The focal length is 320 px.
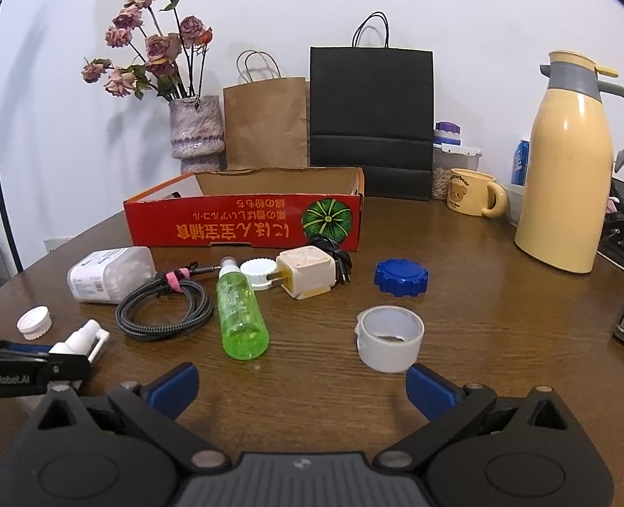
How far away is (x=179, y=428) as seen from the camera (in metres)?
0.06

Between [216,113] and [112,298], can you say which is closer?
[112,298]

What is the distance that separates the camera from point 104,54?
700 millimetres

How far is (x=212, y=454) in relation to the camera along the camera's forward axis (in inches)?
2.05

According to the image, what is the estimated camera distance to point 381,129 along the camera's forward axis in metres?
0.60

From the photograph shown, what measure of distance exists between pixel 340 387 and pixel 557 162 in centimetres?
39.0

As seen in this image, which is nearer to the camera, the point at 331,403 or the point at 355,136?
the point at 331,403

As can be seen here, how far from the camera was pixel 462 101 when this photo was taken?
2.096 ft

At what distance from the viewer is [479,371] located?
0.19 m

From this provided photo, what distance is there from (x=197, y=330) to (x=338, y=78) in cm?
56.1

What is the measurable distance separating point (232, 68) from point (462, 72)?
0.56 m

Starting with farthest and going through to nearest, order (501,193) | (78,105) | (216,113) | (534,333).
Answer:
(78,105), (216,113), (501,193), (534,333)

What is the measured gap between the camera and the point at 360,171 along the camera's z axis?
20.35 inches

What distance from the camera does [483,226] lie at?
19.49 inches

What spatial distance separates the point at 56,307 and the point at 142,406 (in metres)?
0.32

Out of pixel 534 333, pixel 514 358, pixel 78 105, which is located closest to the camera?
pixel 514 358

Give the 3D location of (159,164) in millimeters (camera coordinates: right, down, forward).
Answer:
(-441, -271, 832)

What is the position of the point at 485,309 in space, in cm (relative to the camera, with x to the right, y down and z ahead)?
(16.5, 4.9, 26.5)

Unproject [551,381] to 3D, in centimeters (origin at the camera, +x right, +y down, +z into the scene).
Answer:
(18.0, 8.8, 17.2)

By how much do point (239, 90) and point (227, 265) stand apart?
56.9 cm

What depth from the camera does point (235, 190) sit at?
60.3cm

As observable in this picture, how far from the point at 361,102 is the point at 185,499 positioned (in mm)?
665

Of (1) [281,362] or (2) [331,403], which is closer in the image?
(2) [331,403]
